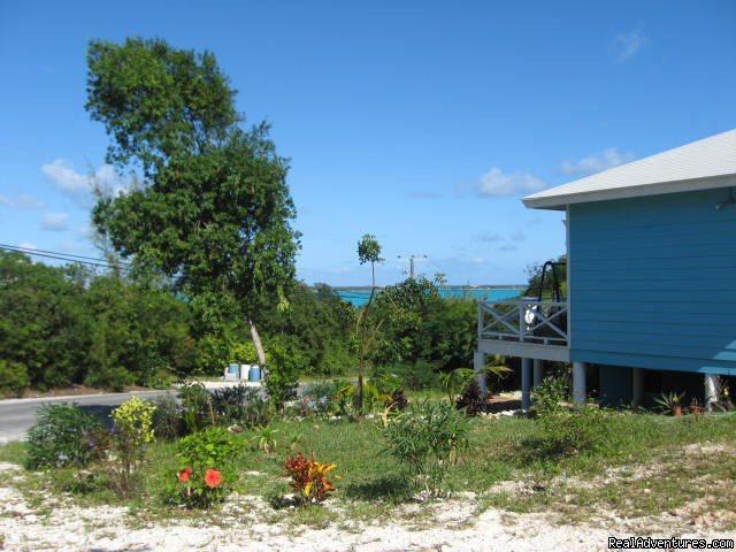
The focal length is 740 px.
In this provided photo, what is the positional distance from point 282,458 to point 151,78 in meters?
7.27

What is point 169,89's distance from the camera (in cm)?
1330

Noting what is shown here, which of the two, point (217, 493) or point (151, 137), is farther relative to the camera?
point (151, 137)

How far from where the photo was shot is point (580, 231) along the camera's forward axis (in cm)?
1414

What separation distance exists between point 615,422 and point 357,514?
4007mm

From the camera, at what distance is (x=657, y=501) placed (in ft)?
21.1

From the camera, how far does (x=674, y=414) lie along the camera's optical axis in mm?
11820

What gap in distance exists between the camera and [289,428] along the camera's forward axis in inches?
470

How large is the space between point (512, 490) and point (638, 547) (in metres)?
1.92

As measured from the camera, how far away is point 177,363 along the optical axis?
23.8 meters

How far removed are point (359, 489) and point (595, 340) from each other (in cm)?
772

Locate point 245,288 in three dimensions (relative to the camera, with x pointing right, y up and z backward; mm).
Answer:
(-2179, -215, -13148)

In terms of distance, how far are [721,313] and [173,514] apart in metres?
9.32

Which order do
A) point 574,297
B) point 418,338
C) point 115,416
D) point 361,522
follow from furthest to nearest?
point 418,338 → point 574,297 → point 115,416 → point 361,522

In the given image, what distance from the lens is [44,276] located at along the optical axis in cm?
2030

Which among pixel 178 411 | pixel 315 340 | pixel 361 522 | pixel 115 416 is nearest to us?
pixel 361 522

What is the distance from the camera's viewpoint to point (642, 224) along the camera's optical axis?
43.0ft

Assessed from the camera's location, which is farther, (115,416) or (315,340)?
(315,340)

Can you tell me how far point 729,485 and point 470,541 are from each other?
102 inches

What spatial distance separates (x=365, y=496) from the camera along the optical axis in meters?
7.36

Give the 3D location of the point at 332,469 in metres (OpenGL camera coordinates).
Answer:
(-0.38, -2.10, -8.01)

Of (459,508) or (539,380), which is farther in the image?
(539,380)

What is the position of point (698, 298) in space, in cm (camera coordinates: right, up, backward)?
(552, -37, -1233)
